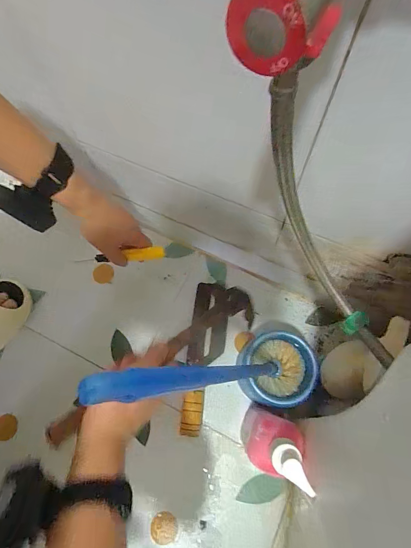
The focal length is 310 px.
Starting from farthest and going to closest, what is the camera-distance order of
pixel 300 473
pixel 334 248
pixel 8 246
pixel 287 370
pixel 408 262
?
pixel 8 246, pixel 287 370, pixel 334 248, pixel 408 262, pixel 300 473

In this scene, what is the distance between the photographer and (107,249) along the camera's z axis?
0.446 metres

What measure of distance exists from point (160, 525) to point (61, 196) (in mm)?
484

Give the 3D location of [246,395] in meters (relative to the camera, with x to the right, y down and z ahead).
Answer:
(0.067, 0.198, 0.503)

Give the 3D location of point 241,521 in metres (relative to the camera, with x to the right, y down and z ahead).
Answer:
(0.054, 0.363, 0.453)

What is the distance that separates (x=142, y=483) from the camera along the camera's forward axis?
0.473m

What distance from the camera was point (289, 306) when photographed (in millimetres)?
556

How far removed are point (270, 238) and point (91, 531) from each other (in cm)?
37.2

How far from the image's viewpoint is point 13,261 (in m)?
0.632

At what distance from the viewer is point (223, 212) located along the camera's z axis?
0.445 metres

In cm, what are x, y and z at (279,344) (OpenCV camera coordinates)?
(10.8, 10.3, 45.4)

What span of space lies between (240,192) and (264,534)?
481mm

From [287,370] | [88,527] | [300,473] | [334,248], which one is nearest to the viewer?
[88,527]

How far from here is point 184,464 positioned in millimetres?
483

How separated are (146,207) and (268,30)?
18.64 inches

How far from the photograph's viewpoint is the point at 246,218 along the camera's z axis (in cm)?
42.9

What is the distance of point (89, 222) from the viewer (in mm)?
401

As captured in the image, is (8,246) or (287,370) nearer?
(287,370)

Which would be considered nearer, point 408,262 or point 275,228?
point 408,262

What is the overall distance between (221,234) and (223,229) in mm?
21

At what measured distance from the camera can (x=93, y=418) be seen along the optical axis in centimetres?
28.7

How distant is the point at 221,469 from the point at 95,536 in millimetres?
296

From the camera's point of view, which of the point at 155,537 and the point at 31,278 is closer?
the point at 155,537
